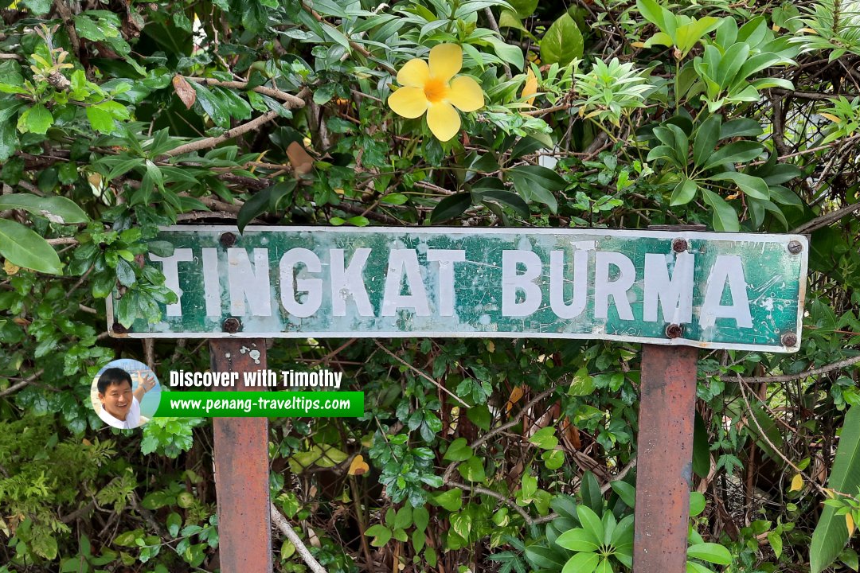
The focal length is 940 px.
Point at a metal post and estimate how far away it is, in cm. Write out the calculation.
Location: (243, 467)
Endpoints: (236, 338), (247, 571)
Size in pixels = √((247 − 236)² + (571 − 338)²) = 233 px
True size ≈ 25.9 cm
Depth = focal length × true size / size in pixels = 940 × 25.9 / 233 = 104.5 cm
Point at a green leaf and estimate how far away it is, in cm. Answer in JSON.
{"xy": [852, 470], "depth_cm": 119.7}
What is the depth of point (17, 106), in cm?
77.9
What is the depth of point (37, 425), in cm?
127.2
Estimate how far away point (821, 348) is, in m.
1.15
